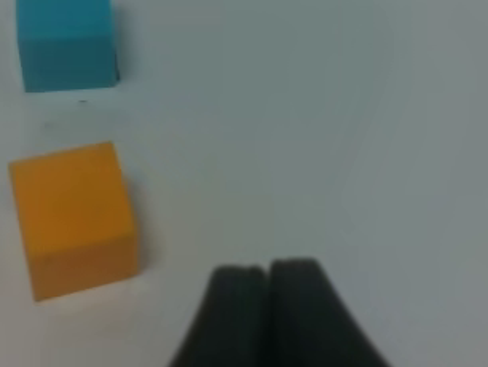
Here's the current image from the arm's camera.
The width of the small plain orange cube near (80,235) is 40 millimeters.
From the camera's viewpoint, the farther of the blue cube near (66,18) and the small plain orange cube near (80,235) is the blue cube.
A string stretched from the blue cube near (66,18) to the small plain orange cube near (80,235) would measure 105 millimeters.
